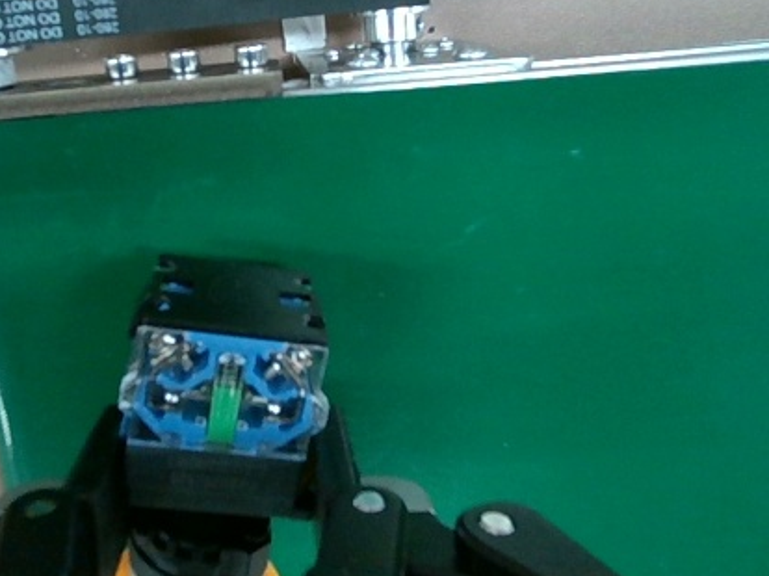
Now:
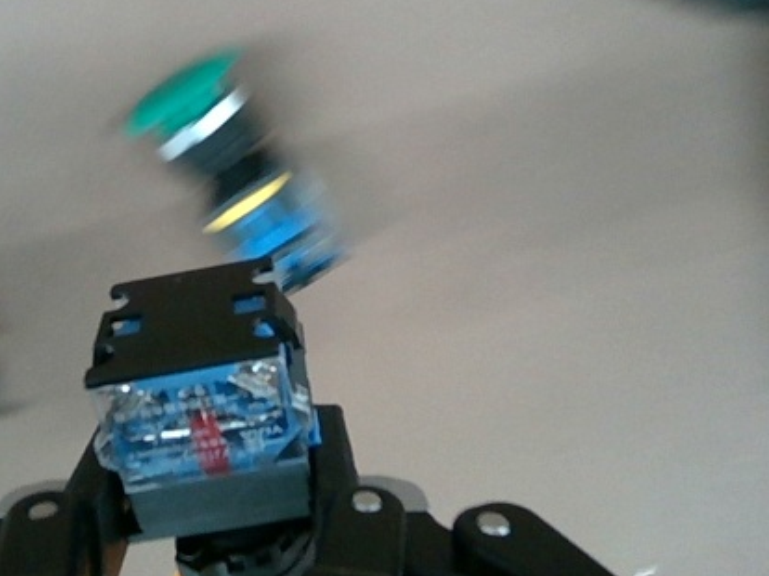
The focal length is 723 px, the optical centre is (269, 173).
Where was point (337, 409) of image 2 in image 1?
on the gripper
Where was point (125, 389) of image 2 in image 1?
moved
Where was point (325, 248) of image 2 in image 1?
out of view
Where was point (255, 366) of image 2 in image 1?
moved
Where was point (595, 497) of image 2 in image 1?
out of view
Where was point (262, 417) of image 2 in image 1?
moved
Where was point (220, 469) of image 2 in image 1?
moved
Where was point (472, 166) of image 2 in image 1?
out of view
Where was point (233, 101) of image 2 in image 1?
out of view
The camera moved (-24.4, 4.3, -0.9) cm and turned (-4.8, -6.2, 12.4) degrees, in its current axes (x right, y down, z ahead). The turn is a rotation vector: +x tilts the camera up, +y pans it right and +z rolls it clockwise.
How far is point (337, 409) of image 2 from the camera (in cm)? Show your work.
In image 1: it moves with the camera, so can't triangulate
Depth ≈ 15.7 cm
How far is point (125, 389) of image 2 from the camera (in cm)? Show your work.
In image 1: it moved, so can't triangulate
Depth ≈ 11.4 cm
